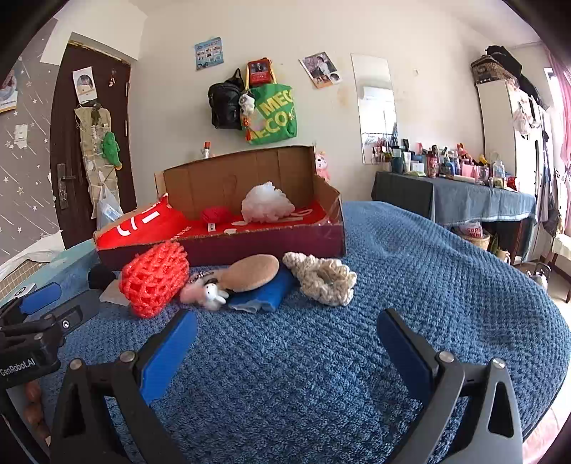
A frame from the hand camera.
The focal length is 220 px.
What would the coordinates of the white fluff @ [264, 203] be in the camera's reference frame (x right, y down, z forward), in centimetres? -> (-3.6, -7.5, 36.6)
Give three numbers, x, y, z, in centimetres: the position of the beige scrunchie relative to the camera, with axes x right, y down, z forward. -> (3.3, 2.6, 16.9)
